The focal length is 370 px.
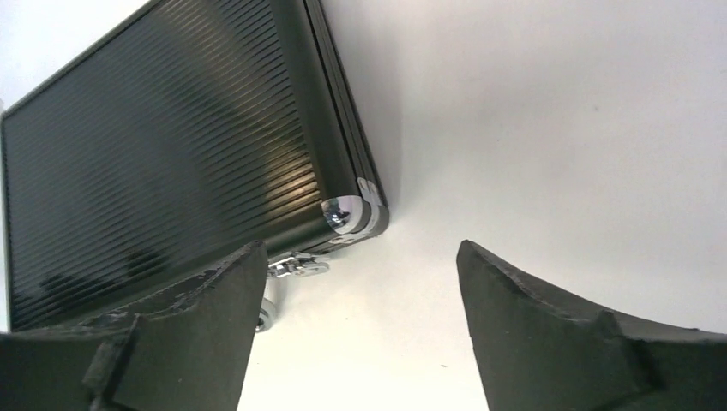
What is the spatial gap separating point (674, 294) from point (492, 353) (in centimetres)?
12.7

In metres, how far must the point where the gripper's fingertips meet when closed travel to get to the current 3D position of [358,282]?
0.093

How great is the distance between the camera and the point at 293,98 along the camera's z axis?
0.199 m

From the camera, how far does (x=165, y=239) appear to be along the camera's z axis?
0.220 meters

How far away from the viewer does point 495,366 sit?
10.7 centimetres

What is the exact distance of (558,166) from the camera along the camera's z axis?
7.88 inches

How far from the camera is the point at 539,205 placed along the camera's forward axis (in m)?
0.201

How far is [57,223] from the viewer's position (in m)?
0.266

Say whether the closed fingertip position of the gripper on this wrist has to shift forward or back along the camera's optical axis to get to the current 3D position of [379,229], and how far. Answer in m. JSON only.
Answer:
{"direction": "forward", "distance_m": 0.066}

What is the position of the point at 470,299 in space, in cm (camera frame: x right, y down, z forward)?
(3.7, 3.4, 13.2)

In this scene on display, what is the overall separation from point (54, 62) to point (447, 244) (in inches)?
18.57

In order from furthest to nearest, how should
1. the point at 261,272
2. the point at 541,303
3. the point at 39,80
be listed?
the point at 39,80
the point at 261,272
the point at 541,303

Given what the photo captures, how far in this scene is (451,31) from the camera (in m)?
0.232

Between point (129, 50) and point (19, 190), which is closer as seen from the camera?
point (129, 50)

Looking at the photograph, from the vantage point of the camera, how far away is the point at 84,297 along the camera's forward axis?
24.3 centimetres

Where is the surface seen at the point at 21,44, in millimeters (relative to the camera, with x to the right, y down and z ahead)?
(-412, -192, 437)

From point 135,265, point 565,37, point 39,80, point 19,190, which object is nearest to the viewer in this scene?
point 565,37

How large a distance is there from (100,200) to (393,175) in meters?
0.200

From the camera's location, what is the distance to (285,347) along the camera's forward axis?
25.2 cm

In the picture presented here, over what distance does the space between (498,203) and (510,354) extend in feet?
0.413

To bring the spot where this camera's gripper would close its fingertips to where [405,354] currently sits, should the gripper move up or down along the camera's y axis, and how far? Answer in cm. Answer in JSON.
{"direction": "down", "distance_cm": 7.2}

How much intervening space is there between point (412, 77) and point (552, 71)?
82 mm

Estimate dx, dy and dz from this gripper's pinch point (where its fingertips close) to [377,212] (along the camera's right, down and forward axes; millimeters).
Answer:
(8, -13, 55)

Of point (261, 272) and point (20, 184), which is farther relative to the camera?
point (20, 184)

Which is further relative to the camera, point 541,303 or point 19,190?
point 19,190

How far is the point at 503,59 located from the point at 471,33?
2.7 centimetres

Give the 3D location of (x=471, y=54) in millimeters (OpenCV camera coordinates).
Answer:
(64, -93, 226)
